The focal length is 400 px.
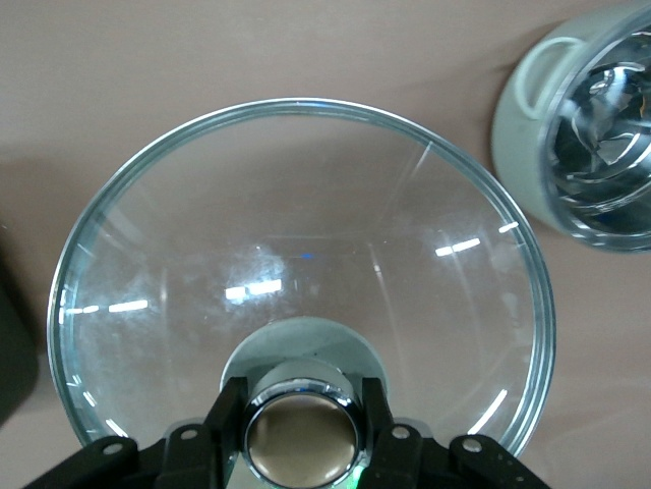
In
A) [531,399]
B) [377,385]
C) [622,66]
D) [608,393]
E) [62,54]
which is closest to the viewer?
[377,385]

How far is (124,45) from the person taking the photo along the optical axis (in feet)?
1.47

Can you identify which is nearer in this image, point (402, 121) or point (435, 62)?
point (402, 121)

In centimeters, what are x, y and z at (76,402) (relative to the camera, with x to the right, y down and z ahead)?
(-12.6, 7.7, 19.5)

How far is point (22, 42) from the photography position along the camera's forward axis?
1.461 ft

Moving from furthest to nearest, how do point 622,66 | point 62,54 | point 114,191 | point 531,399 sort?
point 62,54 → point 622,66 → point 531,399 → point 114,191

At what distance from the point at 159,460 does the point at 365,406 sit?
0.07 meters

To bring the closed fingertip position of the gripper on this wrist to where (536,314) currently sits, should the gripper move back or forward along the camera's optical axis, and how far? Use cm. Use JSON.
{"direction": "forward", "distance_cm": 3.9}

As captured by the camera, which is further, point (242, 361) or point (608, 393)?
point (608, 393)

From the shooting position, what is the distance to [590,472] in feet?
2.22

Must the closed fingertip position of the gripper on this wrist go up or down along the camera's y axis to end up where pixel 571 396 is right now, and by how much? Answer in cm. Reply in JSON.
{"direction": "down", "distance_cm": 17.8}

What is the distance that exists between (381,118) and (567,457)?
0.74m

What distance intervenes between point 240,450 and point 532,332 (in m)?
0.17

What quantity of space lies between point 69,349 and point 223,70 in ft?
1.21

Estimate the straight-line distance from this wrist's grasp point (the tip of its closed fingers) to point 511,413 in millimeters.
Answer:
127

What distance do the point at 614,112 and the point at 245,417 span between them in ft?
1.62

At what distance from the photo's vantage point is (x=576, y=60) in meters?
0.34

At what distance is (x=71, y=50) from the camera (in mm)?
448

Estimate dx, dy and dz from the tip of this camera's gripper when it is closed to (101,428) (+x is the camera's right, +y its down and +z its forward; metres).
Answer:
(-0.107, 0.030, 0.038)

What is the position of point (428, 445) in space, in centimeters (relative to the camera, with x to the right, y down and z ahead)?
(2.9, 5.7, 11.5)

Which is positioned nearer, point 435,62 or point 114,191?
point 114,191

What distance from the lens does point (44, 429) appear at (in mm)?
684

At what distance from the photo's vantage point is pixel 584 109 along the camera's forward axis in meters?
0.43

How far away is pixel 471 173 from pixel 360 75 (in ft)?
1.06

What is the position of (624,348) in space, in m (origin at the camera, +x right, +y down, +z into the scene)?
(0.468, 0.158, 0.619)

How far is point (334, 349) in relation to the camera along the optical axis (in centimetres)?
15.7

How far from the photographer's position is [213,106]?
474 millimetres
